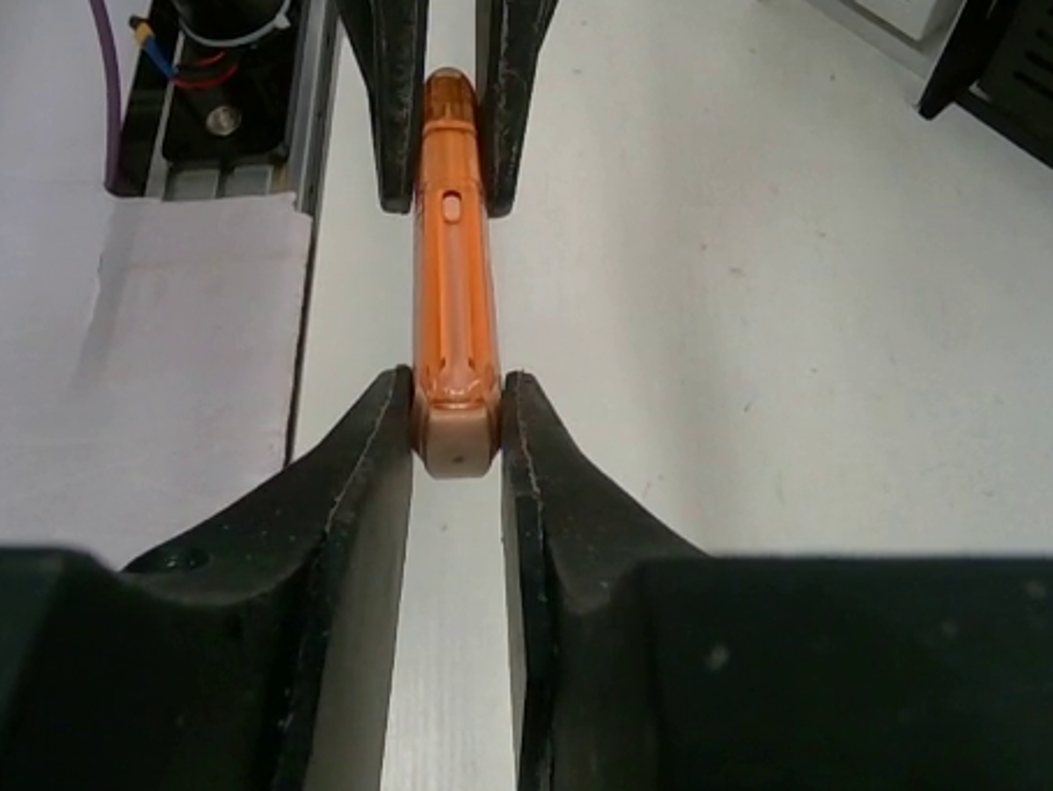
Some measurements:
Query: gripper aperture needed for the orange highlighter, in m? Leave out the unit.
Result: 0.012
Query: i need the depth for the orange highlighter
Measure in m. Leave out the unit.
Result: 0.133
